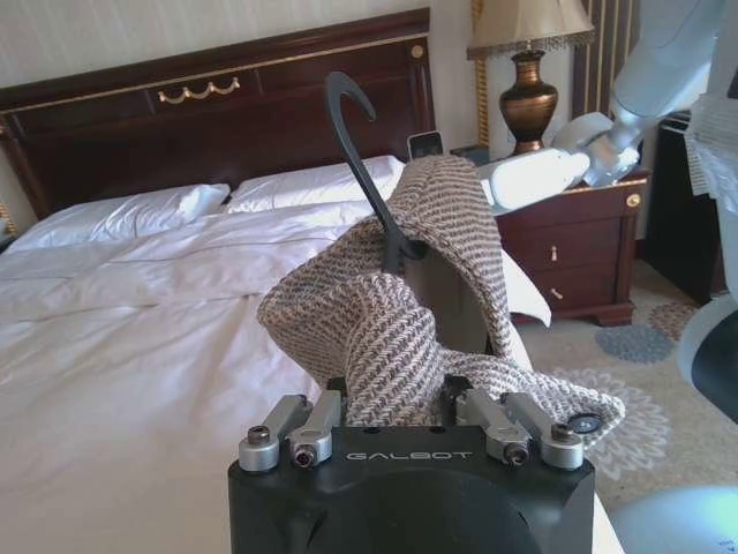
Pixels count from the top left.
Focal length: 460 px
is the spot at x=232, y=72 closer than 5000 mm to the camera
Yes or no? yes
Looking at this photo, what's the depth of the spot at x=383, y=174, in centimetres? 167.6 cm
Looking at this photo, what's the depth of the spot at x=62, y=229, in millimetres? 1794 mm
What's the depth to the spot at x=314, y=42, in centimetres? 177.9 cm
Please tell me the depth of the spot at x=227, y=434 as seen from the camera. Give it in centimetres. 68.1 cm
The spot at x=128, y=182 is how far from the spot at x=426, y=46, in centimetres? 143.5 cm
